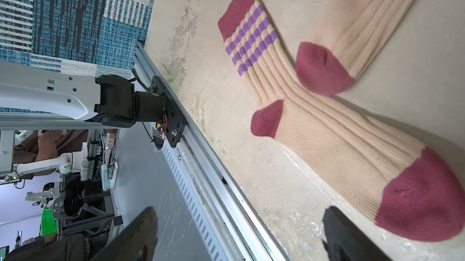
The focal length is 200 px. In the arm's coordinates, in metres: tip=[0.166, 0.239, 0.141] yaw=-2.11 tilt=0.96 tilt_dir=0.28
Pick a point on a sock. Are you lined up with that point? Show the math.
Sock: at (387, 173)
Where the gripper would land, going straight down: (344, 180)
Error right in the picture ~ 0.034 m
Error up in the picture ~ 0.010 m
Picture right, in the arm's axes = (cos(yaw), sin(yaw)) = (cos(-2.11), sin(-2.11)) = (-0.513, -0.858)
Picture up, in the arm's axes = (-sin(yaw), cos(yaw)) = (0.858, -0.513)
Move = error right * picture right + error up * picture up = 0.034 * (-0.513, -0.858) + 0.010 * (0.858, -0.513) = (-0.009, -0.034) m
New position = tip + move = (0.166, 0.239) + (-0.009, -0.034) = (0.157, 0.205) m
Length of the move = sqrt((-0.009)**2 + (-0.034)**2) = 0.035 m
Lined up (within 0.02 m)? 0.035 >= 0.02, so no
